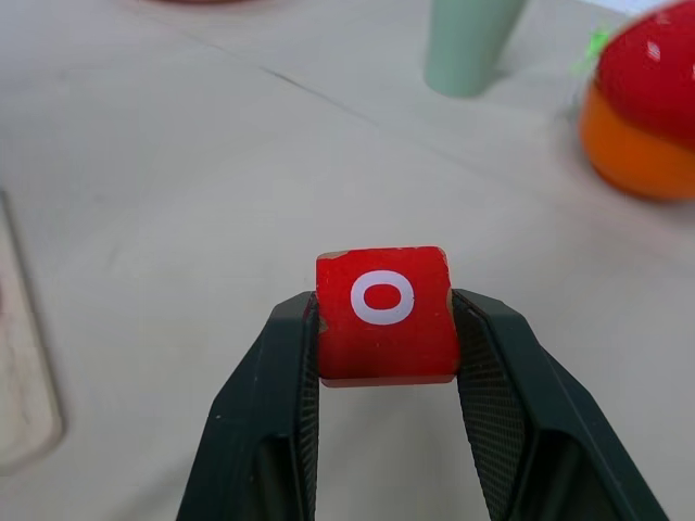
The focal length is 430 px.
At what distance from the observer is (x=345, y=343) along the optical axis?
0.087 m

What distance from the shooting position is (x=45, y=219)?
21.7cm

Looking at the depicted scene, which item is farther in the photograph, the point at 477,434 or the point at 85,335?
the point at 85,335

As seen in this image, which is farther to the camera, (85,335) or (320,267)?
(85,335)

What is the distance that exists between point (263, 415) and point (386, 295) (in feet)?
0.127

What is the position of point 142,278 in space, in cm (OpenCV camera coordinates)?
(-9.2, 0.9, 19.7)

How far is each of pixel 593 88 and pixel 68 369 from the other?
31.8 centimetres

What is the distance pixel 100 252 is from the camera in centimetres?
20.5

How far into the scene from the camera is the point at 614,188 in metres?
0.264

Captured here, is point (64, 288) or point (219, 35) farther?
point (219, 35)

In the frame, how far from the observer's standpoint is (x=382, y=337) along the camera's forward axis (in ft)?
0.283

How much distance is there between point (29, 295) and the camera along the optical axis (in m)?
0.185

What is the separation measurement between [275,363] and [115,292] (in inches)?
6.00

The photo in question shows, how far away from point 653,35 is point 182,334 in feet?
0.887

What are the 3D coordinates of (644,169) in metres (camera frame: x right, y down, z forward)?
(0.177, -0.052, 0.250)

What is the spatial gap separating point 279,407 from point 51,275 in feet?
0.598

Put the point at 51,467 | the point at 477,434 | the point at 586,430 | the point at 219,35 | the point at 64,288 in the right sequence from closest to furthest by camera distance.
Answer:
1. the point at 586,430
2. the point at 477,434
3. the point at 51,467
4. the point at 64,288
5. the point at 219,35

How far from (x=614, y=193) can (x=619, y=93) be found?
0.058m

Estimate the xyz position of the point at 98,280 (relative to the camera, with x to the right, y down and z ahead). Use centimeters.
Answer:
(-11.1, 1.0, 19.5)

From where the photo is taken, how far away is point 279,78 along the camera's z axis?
33.0 cm

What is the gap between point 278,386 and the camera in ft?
0.210

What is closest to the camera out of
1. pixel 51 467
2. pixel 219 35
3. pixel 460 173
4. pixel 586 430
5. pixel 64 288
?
pixel 586 430

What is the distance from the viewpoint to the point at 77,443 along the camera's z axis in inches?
5.85
